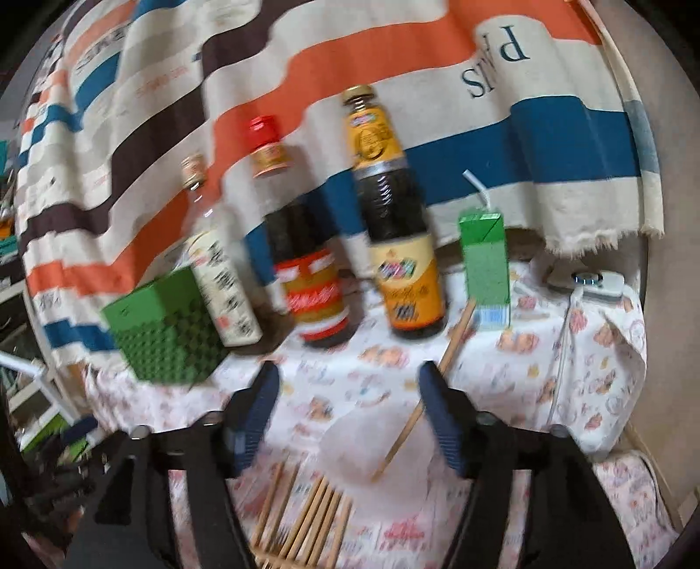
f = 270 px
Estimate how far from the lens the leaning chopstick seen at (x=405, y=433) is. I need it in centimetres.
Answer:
20.7 cm
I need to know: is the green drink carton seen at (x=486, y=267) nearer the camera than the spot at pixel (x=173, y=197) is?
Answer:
yes
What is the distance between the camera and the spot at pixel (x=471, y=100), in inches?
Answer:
7.9 in
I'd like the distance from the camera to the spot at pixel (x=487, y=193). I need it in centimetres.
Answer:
22.9 cm
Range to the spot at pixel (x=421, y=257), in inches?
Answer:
8.8 in
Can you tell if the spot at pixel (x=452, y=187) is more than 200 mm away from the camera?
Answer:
yes
